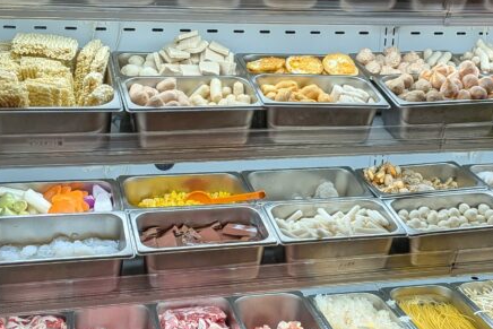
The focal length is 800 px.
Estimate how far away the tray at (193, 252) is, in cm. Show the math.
Opposite edges: (138, 251), (274, 239)
Actual size: about 27.0 cm
Apparent size = sqrt((274 - 138)^2 + (251 - 239)^2) = 137 px
Depth = focal length * actual size / apparent size = 800 * 27.0 / 137 = 157.7 cm
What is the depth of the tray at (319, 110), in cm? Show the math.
Opposite edges: (263, 105), (386, 105)
Actual size: about 26.5 cm
Apparent size = 386 - 263 = 123 px
Depth = focal length * actual size / apparent size = 800 * 26.5 / 123 = 172.4 cm
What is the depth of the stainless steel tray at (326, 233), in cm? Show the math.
Opposite edges: (279, 237), (399, 233)
Actual size: about 25.1 cm
Apparent size = sqrt((399 - 279)^2 + (237 - 233)^2) = 120 px
Depth = focal length * actual size / apparent size = 800 * 25.1 / 120 = 167.3 cm
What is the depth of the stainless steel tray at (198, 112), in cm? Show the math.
Opposite edges: (126, 106), (258, 104)
Actual size: about 26.3 cm
Apparent size = sqrt((258 - 126)^2 + (106 - 104)^2) = 132 px
Depth = focal length * actual size / apparent size = 800 * 26.3 / 132 = 159.4 cm
